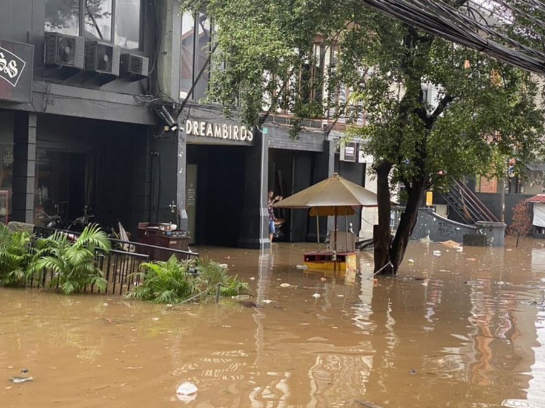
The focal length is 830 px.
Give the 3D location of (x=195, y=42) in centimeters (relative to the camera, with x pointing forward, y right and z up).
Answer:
(2312, -215, 454)

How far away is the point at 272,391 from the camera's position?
25.6ft

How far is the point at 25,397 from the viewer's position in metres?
7.15

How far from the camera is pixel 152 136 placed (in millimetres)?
21851

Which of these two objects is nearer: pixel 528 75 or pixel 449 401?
pixel 449 401

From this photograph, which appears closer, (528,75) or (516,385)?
(516,385)

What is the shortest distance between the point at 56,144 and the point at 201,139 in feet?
14.3

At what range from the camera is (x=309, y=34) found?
51.8ft

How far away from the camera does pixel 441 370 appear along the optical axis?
29.8 ft

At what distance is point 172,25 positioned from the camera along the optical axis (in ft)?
69.7

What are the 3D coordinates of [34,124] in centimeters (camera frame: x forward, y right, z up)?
(1813, -528, 177)

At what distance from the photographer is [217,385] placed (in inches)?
312

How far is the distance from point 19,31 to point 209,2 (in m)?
4.13

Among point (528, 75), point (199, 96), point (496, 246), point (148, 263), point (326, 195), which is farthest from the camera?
point (496, 246)

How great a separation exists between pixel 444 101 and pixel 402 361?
8.71 meters

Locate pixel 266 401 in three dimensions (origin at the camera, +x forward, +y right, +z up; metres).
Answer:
(7.48, -0.05, -1.79)

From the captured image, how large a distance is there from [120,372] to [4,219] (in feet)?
38.9

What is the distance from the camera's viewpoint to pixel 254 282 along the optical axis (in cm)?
1687

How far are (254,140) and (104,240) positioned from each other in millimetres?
12718

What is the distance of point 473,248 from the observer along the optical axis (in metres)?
30.3

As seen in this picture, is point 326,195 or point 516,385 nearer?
point 516,385

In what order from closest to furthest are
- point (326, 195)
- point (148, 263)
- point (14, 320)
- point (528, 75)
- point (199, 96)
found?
point (14, 320)
point (148, 263)
point (528, 75)
point (326, 195)
point (199, 96)

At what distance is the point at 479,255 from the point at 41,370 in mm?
20620
